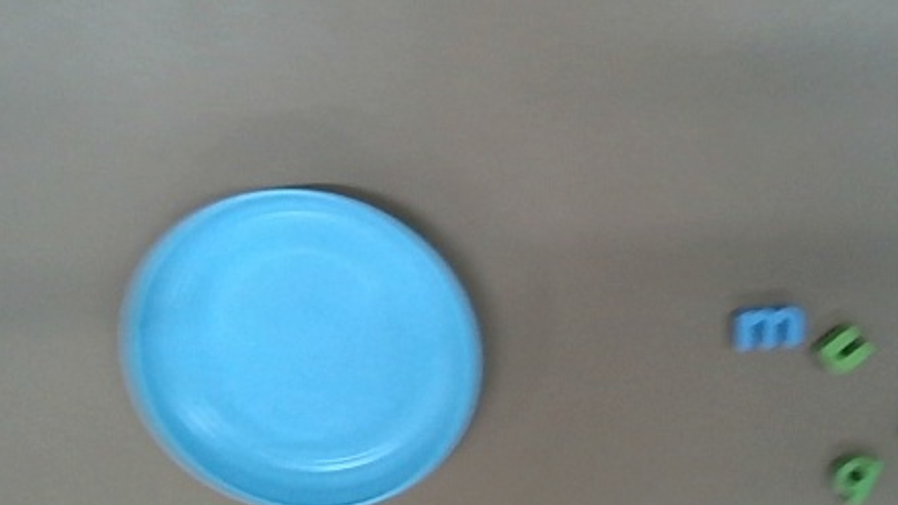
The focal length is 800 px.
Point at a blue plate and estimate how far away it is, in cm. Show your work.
Pixel: (301, 341)
Opposite edges: (122, 351), (479, 351)
Apparent size = 479 - 122 = 357 px
Physical size ≈ 20.3 cm
Distance = focal length × physical size / apparent size = 800 × 20.3 / 357 = 45.5 cm
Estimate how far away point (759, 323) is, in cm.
46.4
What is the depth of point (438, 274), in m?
0.437
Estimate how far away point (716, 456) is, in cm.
49.8
